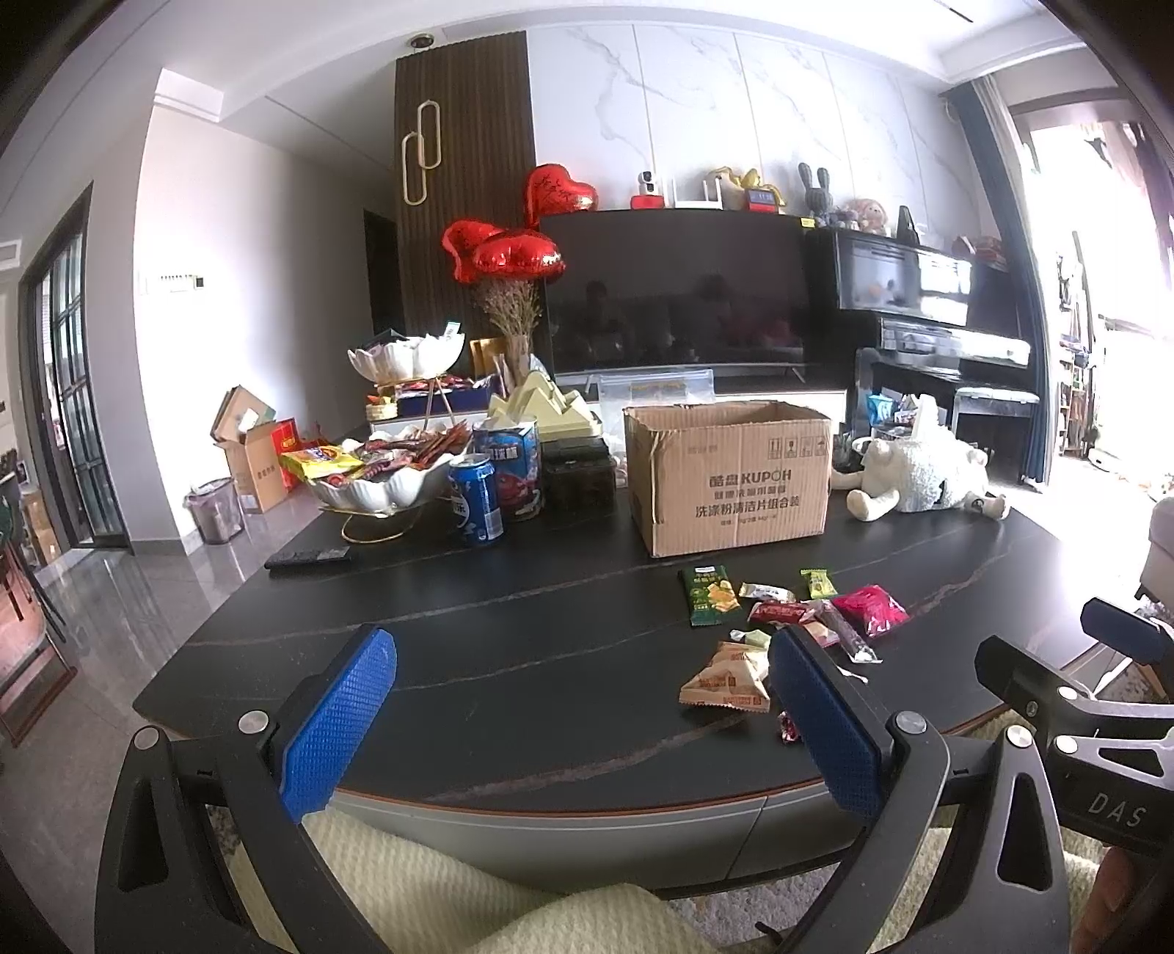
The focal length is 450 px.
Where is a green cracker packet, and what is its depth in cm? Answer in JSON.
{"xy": [706, 584], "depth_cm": 44.3}
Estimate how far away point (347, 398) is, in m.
3.154
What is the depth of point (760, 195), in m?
1.544
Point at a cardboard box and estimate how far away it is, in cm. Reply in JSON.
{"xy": [723, 475], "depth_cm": 47.5}
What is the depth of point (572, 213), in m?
1.599
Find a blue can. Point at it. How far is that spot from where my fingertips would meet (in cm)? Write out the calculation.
Where the fingertips would meet: pixel (580, 616), depth: about 13.1 cm
Blue can: pixel (470, 475), depth: about 54.5 cm
Ahead = object depth - fingertip depth = 54.5 - 13.1 = 41.4 cm
Right of the fingertips: about -13.7 cm
Down from the fingertips: about -6.4 cm
Distance = sqrt(ahead^2 + right^2 + down^2) = sqrt(41.4^2 + (-13.7)^2 + (-6.4)^2) = 44.1 cm
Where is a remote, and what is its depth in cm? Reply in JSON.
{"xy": [340, 555], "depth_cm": 55.8}
